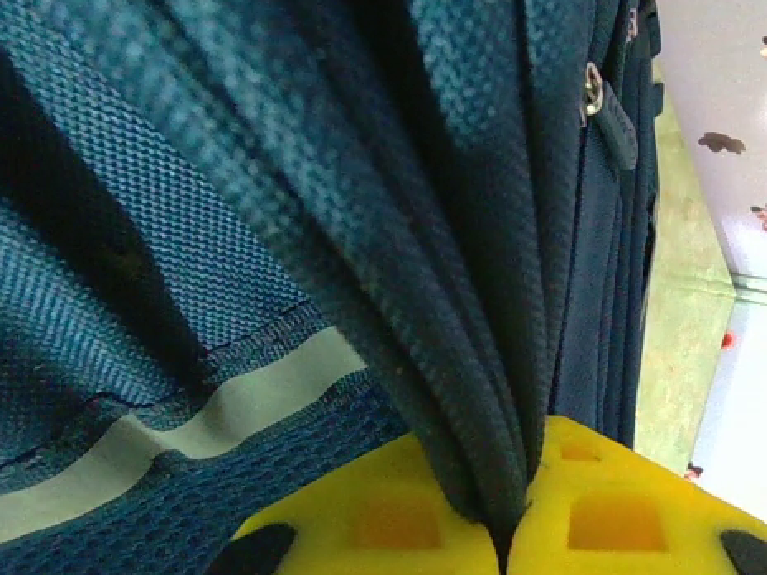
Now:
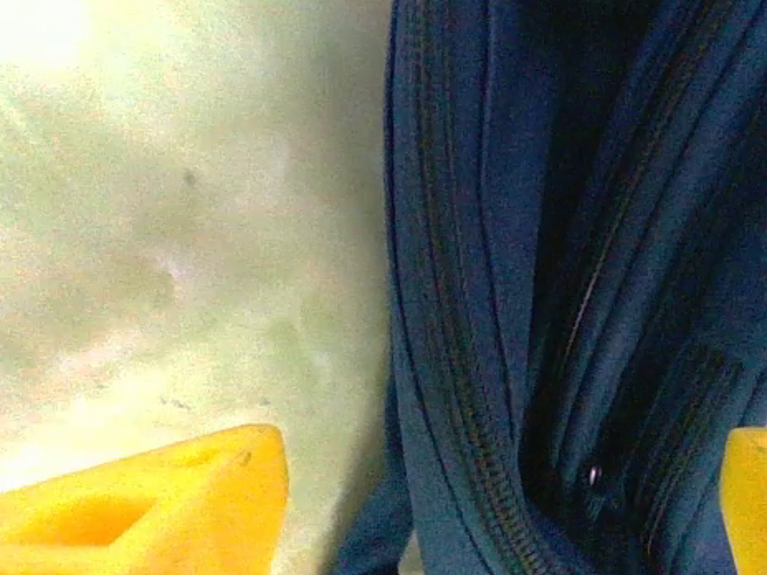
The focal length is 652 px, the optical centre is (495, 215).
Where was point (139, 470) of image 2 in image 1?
on the gripper
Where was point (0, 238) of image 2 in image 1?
out of view
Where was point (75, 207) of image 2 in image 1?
out of view
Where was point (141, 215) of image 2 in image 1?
out of view
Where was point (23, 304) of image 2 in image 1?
out of view
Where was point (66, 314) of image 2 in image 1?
out of view
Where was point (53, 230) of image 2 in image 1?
out of view
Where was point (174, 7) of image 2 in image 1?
out of view
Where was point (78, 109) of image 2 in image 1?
out of view
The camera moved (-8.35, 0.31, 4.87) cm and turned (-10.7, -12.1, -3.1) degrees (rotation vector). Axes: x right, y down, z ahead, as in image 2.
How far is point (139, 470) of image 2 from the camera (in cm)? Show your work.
Same point in image 1: it moves with the camera, so can't triangulate
Depth by eye ≈ 7.5 cm
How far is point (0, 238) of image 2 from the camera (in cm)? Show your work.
Same point in image 1: out of view, so can't triangulate
Depth by eye ≈ 8.8 cm
